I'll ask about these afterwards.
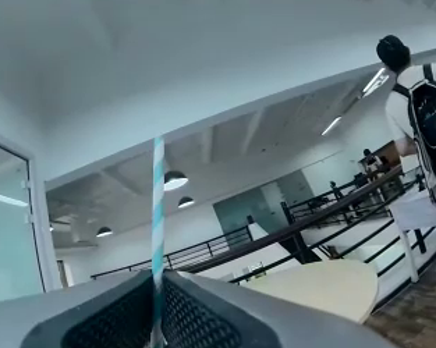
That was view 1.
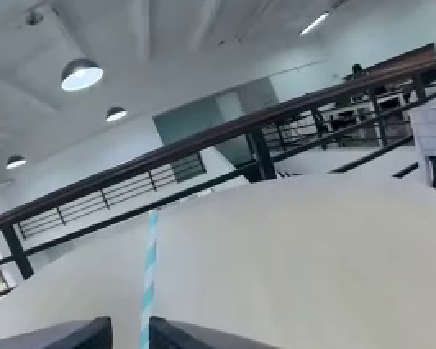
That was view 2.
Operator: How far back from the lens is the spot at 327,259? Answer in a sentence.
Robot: The distance between the lens and the spot at 327,259 is 0.39 m.
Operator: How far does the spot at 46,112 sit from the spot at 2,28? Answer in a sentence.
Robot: From the spot at 2,28 to the spot at 46,112 it is 2.91 m.
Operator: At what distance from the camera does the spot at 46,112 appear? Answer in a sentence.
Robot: The spot at 46,112 appears at a camera distance of 4.68 m.
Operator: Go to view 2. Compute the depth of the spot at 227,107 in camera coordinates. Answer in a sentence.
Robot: In camera coordinates, the spot at 227,107 has a depth of 6.79 m.
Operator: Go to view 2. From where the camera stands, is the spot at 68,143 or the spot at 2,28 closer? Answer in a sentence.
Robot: Between the spot at 68,143 and the spot at 2,28, the one that comes first in depth is the spot at 2,28.
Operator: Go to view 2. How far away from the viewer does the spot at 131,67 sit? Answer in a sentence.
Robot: The photo places the spot at 131,67 at a depth of 5.66 m.
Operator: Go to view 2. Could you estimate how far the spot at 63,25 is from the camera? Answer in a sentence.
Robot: From where the picture was taken, the spot at 63,25 is about 2.69 m away.
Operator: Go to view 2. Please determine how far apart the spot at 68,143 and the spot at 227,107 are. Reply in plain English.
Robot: Straight-line distance, the spot at 68,143 to the spot at 227,107: 4.28 m.
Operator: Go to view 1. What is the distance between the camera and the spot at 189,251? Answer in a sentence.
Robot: The range from the camera to the spot at 189,251 is 6.46 m.
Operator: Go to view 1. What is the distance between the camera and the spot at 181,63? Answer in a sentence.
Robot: The distance from the camera to the spot at 181,63 is 2.05 m.
